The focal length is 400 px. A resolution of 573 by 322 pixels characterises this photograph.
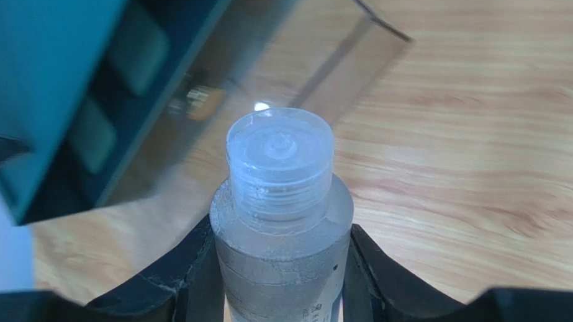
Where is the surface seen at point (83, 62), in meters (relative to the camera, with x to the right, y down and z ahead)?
(-0.140, -0.067, 0.279)

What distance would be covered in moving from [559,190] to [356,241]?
22.6cm

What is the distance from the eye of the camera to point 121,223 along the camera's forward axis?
1.747 ft

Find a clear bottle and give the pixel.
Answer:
(280, 194)

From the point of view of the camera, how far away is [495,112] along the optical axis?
11.39 inches

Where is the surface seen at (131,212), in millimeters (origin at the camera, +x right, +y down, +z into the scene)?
(-201, 68, 519)

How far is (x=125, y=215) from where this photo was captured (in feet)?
1.732

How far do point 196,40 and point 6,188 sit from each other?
21.6cm

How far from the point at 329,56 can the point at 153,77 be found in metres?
0.154

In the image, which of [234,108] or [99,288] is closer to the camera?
[234,108]

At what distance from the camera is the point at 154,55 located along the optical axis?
1.147ft

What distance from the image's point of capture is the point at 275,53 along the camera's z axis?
1.257 feet

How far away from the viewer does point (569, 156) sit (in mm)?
268

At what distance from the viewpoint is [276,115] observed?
0.118m

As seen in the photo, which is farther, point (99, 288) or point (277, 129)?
point (99, 288)

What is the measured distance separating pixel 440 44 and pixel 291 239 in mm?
250

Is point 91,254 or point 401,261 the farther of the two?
point 91,254

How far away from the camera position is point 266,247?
0.112 metres
